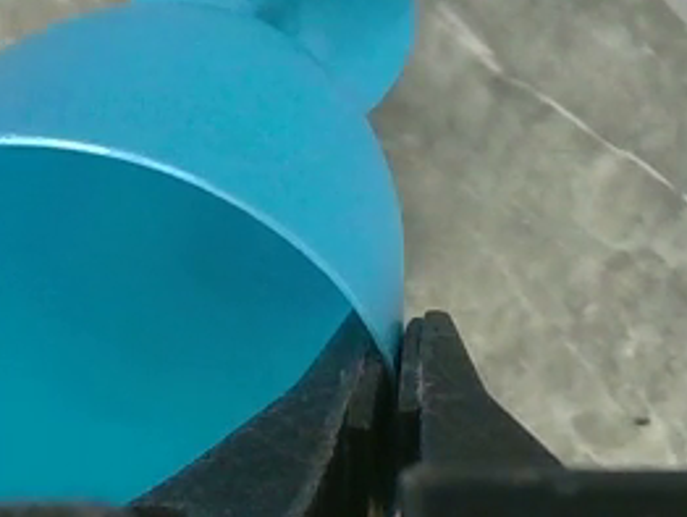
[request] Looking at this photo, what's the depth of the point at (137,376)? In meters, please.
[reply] In this image, the depth of the point at (137,376) is roughly 0.173 meters.
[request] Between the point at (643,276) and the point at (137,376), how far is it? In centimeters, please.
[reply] distance from the point at (137,376) to the point at (643,276) is roughly 23.0 centimeters
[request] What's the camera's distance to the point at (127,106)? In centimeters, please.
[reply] In camera coordinates, the point at (127,106) has a depth of 11.7 centimeters.
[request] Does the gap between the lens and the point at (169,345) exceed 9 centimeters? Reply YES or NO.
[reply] YES
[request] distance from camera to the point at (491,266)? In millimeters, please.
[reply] Seen from the camera, the point at (491,266) lies at a depth of 368 millimeters.
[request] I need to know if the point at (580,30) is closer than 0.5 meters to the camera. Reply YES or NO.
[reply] YES
